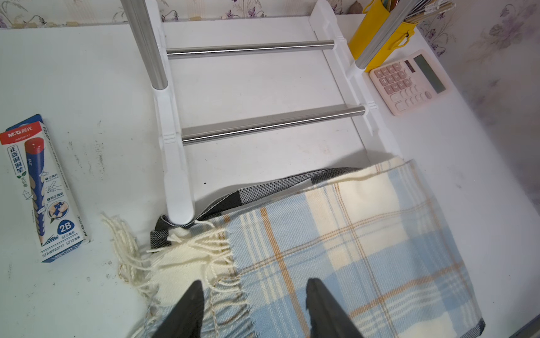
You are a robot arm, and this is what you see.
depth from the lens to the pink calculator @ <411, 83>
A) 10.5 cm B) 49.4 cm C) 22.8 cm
B
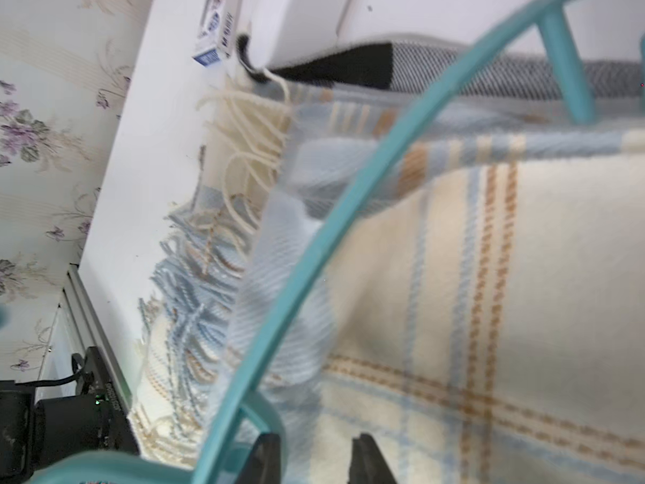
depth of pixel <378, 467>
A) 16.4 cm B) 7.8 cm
B
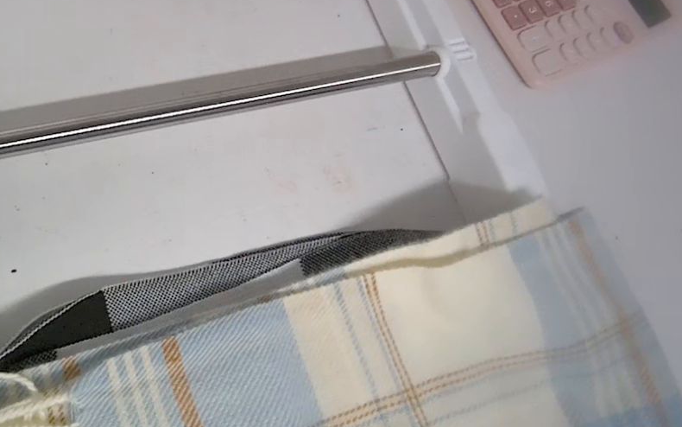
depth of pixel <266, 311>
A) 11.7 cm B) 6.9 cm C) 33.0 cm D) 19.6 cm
C
